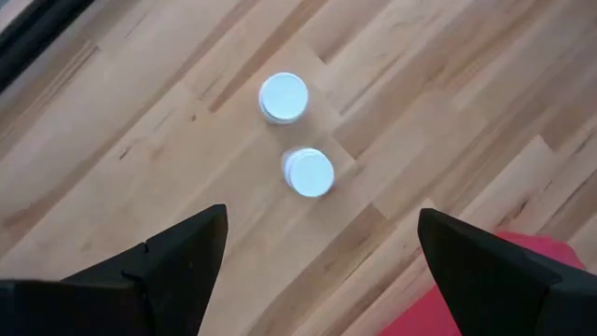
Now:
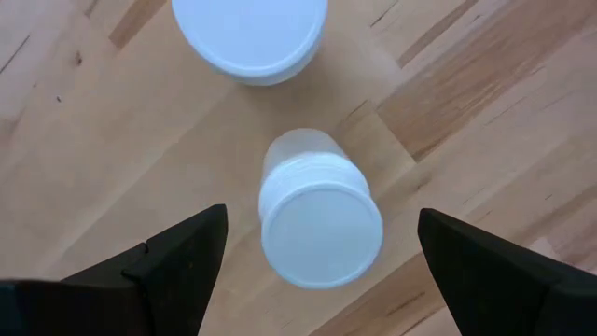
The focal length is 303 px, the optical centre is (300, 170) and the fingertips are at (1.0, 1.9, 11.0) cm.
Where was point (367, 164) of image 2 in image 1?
[331, 161]
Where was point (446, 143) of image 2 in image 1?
[369, 149]
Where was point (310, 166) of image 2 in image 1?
[305, 151]
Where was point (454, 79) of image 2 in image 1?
[368, 118]
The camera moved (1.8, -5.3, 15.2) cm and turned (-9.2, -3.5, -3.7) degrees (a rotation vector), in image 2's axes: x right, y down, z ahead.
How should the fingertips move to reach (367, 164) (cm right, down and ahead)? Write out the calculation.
Match in image 1: (331, 161)
Lens distortion: small
Without the rotation = (331, 161) rotated by (9.2, 3.5, 3.7) degrees = (353, 114)
Parallax in y = 114 - 164 = -50 px
Pixels from centre = 114 - 170 = -56 px
Depth = (focal length * move down - pixels from centre * move ahead) / parallax = (303 * (-5.3) - (-56) * 15.2) / (-50) = (-1605.9 - (-851.2)) / (-50) = -754.7 / (-50) = 15.1 cm
Right of the camera = (x - centre x) * depth / focal length = (367 - 300) * 15.1 / 303 = 3.3 cm
Down from the camera = (y - centre y) * depth / focal length = (164 - 170) * 15.1 / 303 = -0.3 cm
From the fingertips = (right, down, depth) - fingertips = (3.3, -0.3, 15.1) - (1.0, 1.9, 11.0) = (2.3, -2.2, 4.1) cm
Between the fingers? no
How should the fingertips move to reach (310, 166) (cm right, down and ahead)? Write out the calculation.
Match in image 1: (305, 151)
Lens distortion: small
Without the rotation = (305, 151) rotated by (9.2, 3.5, 3.7) degrees = (327, 102)
Parallax in y = 102 - 166 = -64 px
Pixels from centre = 102 - 170 = -68 px
Depth = (focal length * move down - pixels from centre * move ahead) / parallax = (303 * (-5.3) - (-68) * 15.2) / (-64) = (-1605.9 - (-1033.6)) / (-64) = -572.3 / (-64) = 8.9 cm
Right of the camera = (x - centre x) * depth / focal length = (310 - 300) * 8.9 / 303 = 0.3 cm
Down from the camera = (y - centre y) * depth / focal length = (166 - 170) * 8.9 / 303 = -0.1 cm
From the fingertips = (right, down, depth) - fingertips = (0.3, -0.1, 8.9) - (1.0, 1.9, 11.0) = (-0.7, -2.0, -2.1) cm
Between the fingers? no
